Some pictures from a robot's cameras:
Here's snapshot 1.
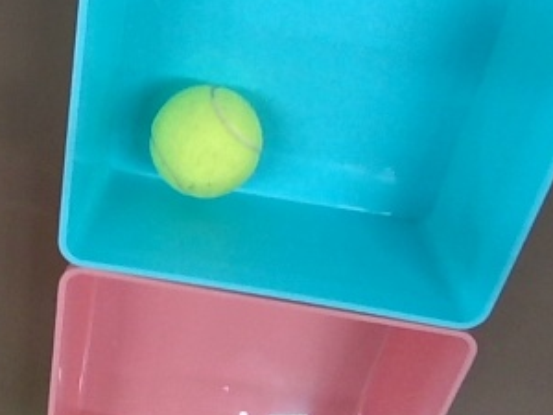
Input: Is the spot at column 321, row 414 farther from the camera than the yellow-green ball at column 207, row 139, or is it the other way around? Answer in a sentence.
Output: Checking the spot at column 321, row 414 against the yellow-green ball at column 207, row 139, the farther from the camera turns out to be the spot at column 321, row 414.
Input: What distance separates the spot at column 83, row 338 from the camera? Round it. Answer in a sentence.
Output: The estimated depth of the spot at column 83, row 338 from the camera is 51 cm.
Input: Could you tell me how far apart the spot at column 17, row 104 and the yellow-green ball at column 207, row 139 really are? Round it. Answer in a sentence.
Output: The yellow-green ball at column 207, row 139 lies at a distance from the spot at column 17, row 104 of about 14 cm.
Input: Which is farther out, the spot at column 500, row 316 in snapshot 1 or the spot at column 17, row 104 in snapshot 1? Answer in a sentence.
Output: From the camera's viewpoint, the farther of the spot at column 500, row 316 in snapshot 1 and the spot at column 17, row 104 in snapshot 1 is the spot at column 500, row 316 in snapshot 1.
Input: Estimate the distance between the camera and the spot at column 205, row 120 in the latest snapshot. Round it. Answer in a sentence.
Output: The depth of the spot at column 205, row 120 in the latest snapshot is 39 cm.
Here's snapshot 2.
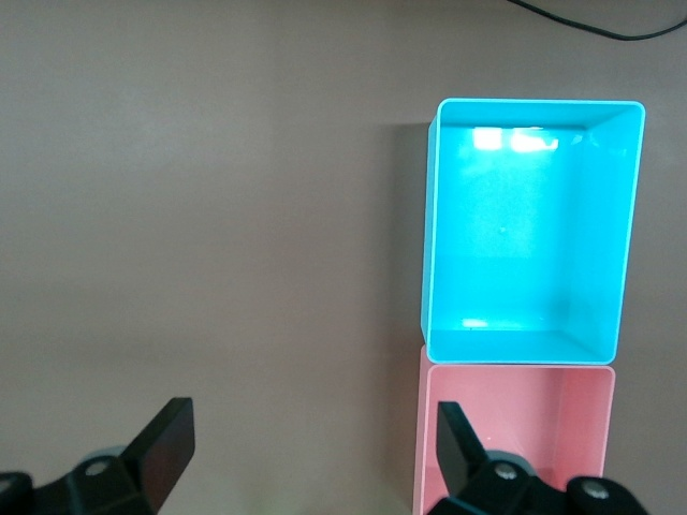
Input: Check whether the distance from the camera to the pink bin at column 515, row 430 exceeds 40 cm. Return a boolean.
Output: true
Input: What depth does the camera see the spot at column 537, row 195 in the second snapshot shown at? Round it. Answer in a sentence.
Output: The z-distance from the camera to the spot at column 537, row 195 in the second snapshot shown is 59 cm.
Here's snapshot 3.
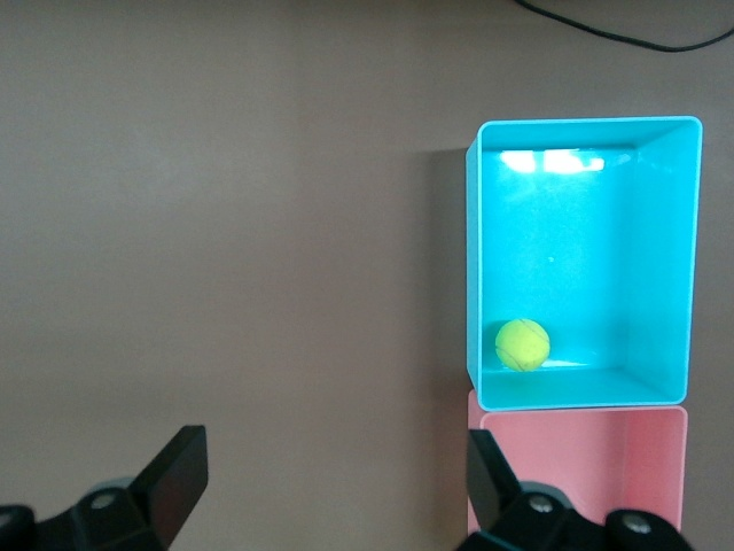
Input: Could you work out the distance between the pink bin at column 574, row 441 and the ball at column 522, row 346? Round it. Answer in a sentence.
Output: The distance of the pink bin at column 574, row 441 from the ball at column 522, row 346 is about 19 cm.
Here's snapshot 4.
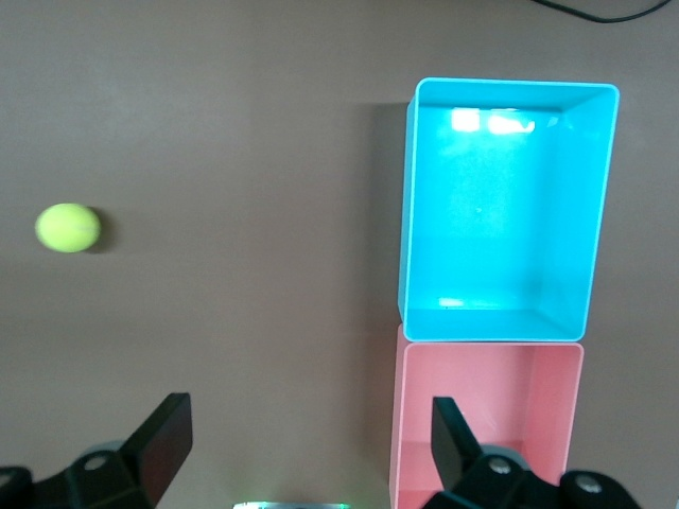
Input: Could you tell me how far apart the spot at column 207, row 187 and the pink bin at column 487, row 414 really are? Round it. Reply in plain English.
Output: Straight-line distance, the spot at column 207, row 187 to the pink bin at column 487, row 414: 56 cm.
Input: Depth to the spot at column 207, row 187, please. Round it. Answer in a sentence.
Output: Looking through the camera, the spot at column 207, row 187 is about 58 cm away.
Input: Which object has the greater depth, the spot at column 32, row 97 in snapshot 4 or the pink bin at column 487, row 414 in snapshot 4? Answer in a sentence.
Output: Between the pink bin at column 487, row 414 in snapshot 4 and the spot at column 32, row 97 in snapshot 4, the one that lies farther from the camera is the pink bin at column 487, row 414 in snapshot 4.
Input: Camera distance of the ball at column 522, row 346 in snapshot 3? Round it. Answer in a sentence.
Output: The ball at column 522, row 346 in snapshot 3 appears at a camera distance of 54 cm.
